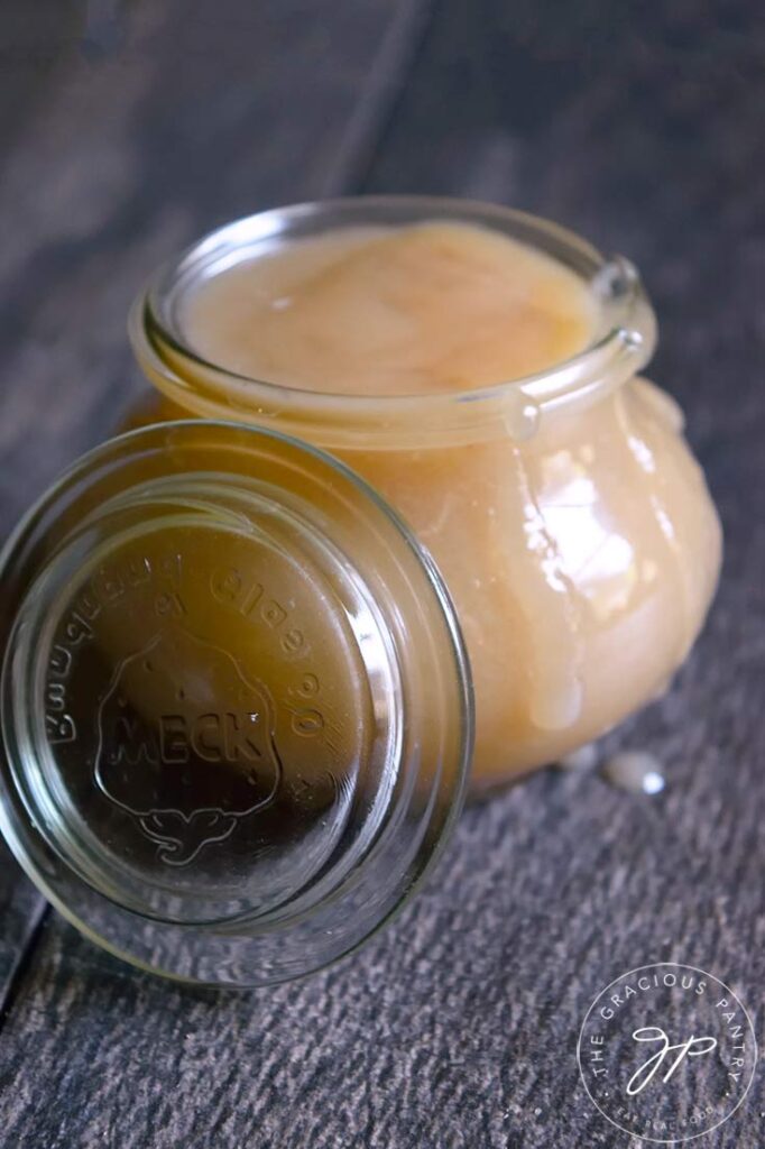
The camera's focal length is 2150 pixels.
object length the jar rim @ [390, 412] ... 6.8 cm
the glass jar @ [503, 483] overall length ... 8.3 cm
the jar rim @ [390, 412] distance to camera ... 26.8 cm
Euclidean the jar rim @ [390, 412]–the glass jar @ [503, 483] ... 1.9 cm
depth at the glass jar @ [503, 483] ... 27.7 cm
